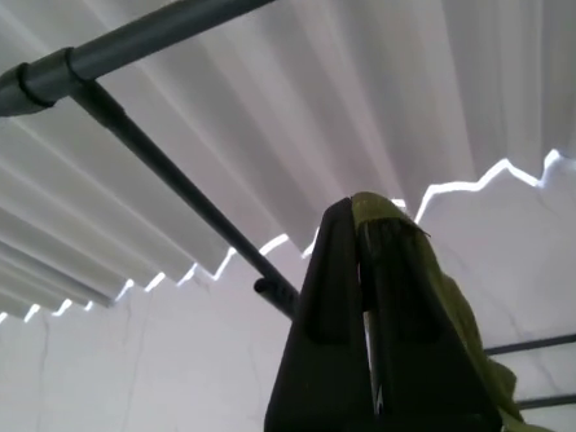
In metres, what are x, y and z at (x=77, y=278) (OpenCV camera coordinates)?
(-0.852, 0.257, 1.757)

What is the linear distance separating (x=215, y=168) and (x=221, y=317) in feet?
1.931

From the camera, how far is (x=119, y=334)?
1.753 m

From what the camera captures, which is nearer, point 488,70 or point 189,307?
point 488,70

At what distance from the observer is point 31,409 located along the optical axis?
173.0cm

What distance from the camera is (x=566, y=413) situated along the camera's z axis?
95.2cm

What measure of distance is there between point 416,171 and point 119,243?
1.093 m

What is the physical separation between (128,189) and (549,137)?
1.298 metres

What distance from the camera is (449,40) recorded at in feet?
3.193

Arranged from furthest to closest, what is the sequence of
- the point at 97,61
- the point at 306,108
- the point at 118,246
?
the point at 118,246 > the point at 306,108 > the point at 97,61

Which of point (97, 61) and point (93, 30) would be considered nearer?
point (97, 61)

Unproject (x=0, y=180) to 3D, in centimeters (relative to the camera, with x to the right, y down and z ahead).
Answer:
(-84.8, -10.5, 130.2)

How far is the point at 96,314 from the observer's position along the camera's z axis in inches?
73.98

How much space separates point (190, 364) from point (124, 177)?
0.694 metres

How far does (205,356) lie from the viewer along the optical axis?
151.1 cm

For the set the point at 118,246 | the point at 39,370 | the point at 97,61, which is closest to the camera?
the point at 97,61

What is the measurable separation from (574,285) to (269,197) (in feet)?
3.090

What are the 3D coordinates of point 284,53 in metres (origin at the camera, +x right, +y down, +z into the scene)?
(-0.007, -0.388, 1.011)

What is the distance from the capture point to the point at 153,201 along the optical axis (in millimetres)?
1424

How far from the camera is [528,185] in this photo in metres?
1.324

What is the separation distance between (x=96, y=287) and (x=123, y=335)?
0.803ft

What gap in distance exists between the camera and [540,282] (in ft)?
3.760

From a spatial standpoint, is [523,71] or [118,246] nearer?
[523,71]
